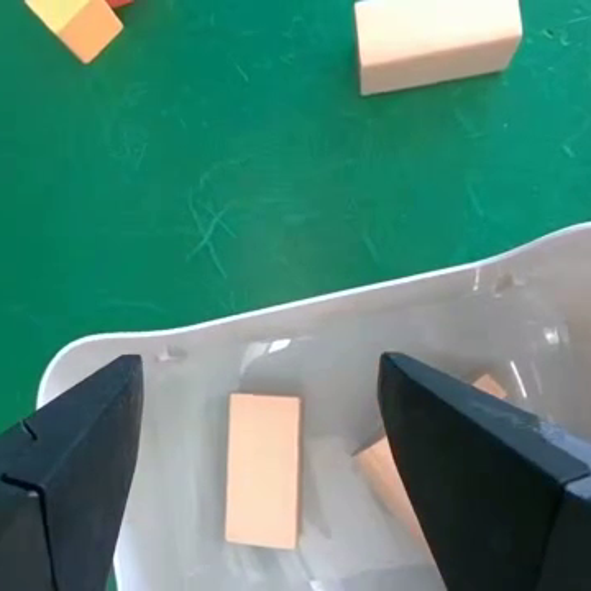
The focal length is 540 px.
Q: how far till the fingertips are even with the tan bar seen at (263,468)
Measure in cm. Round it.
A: About 8 cm
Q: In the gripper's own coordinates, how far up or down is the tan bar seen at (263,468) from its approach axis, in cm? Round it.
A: 9 cm down
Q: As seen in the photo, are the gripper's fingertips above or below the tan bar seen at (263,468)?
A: Above
